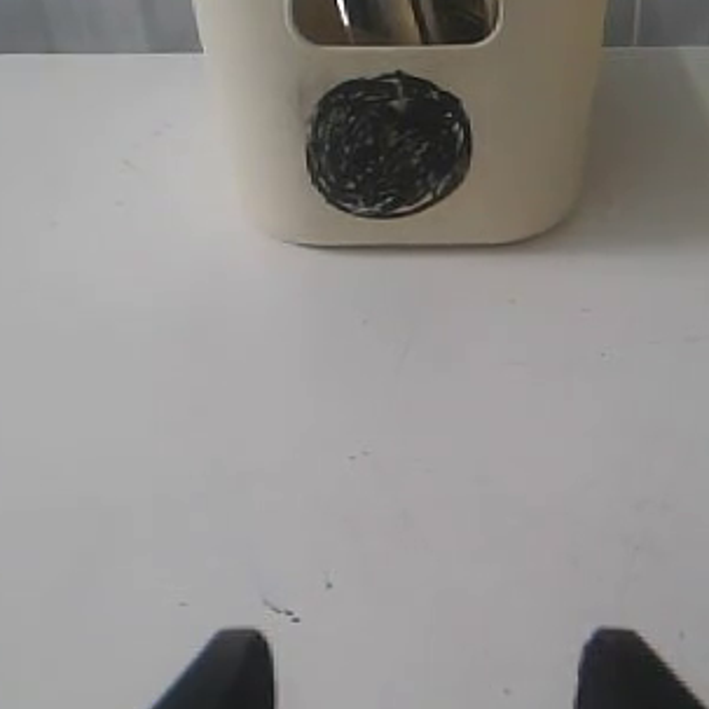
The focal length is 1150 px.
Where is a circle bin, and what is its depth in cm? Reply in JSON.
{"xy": [452, 141], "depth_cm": 45.9}
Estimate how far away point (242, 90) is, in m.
0.452
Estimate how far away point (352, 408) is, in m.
0.411
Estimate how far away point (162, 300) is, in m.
0.474
